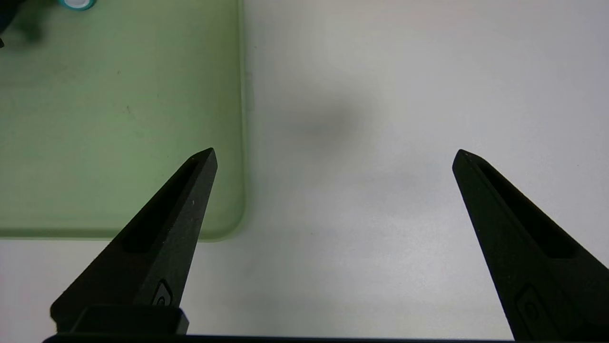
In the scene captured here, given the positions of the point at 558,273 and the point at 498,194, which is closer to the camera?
the point at 558,273

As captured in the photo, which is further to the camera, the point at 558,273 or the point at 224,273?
the point at 224,273

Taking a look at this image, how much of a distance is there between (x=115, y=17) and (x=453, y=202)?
326 millimetres

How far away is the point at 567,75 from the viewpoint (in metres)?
0.24

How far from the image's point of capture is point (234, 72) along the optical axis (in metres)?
0.26

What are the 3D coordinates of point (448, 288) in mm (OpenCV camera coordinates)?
(118, 94, 256)

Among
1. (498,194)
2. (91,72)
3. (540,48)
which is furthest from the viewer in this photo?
(91,72)

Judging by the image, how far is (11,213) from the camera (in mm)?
283

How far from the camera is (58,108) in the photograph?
27.4cm

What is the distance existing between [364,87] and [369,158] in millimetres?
59

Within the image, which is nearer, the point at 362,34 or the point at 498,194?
the point at 498,194

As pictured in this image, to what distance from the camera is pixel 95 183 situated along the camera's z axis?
27.6 cm

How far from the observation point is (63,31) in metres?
0.27

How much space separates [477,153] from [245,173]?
0.634 feet

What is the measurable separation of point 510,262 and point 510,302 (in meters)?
0.01

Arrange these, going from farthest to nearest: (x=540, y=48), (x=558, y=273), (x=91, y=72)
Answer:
1. (x=91, y=72)
2. (x=540, y=48)
3. (x=558, y=273)

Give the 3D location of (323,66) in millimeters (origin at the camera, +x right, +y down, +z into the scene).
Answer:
(14, -91, 259)

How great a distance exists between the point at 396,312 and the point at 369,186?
109 millimetres

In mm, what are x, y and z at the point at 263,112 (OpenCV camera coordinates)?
(-37, -54, 265)

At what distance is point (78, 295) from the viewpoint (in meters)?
0.07

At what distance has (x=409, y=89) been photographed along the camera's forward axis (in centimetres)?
25.5

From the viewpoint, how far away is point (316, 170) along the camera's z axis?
0.861ft

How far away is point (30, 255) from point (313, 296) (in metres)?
0.26
